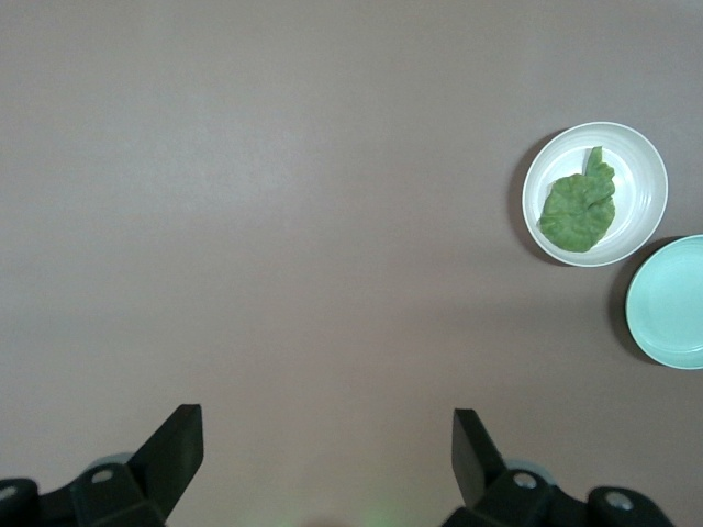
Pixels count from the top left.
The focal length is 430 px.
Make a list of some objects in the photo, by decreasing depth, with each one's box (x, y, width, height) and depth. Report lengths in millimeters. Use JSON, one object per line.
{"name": "green leaf", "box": [538, 147, 77, 106], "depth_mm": 593}
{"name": "white bowl", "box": [522, 122, 146, 145], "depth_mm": 587}

